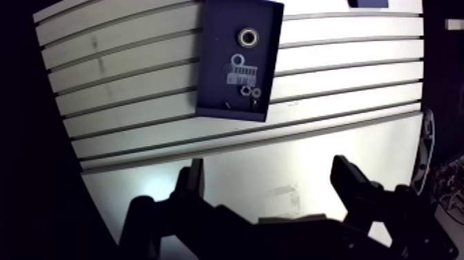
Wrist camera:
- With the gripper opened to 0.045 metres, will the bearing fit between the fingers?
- yes
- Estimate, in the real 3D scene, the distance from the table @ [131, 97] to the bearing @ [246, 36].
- 0.233 metres
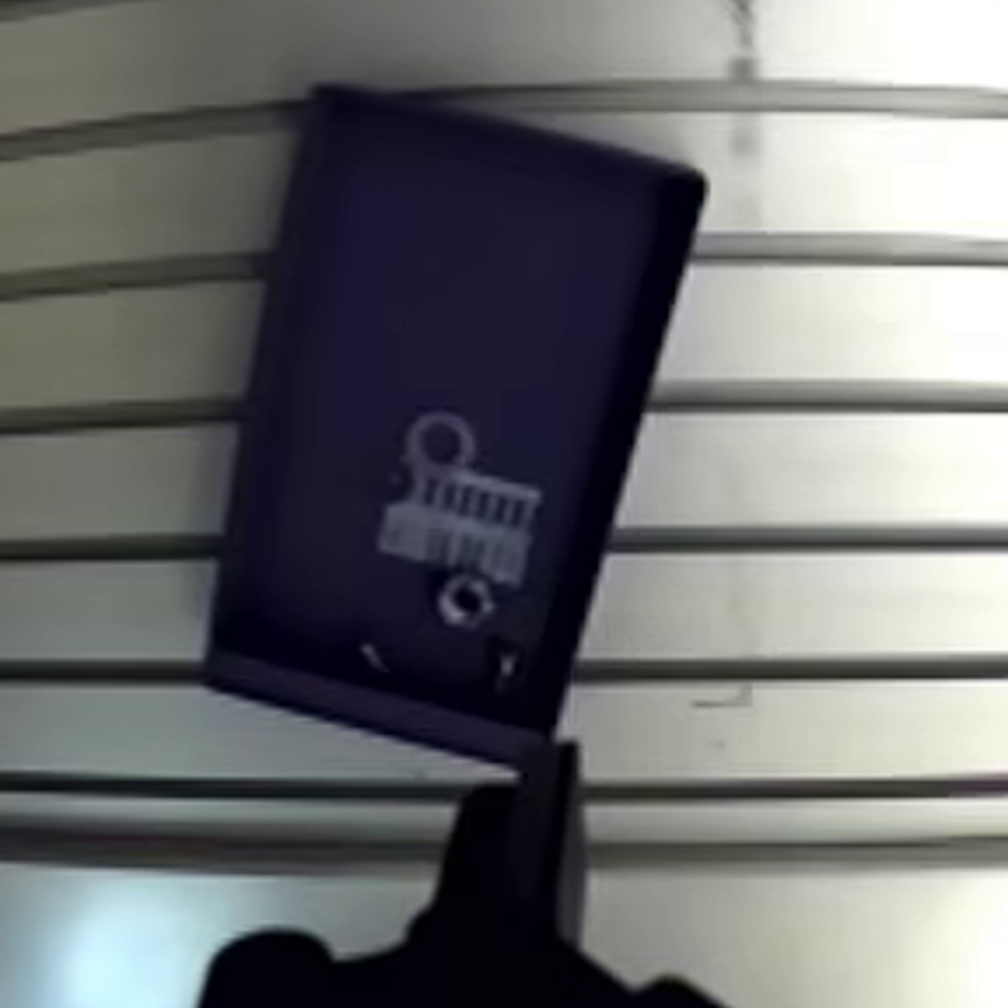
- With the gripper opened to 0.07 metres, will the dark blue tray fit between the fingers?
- no
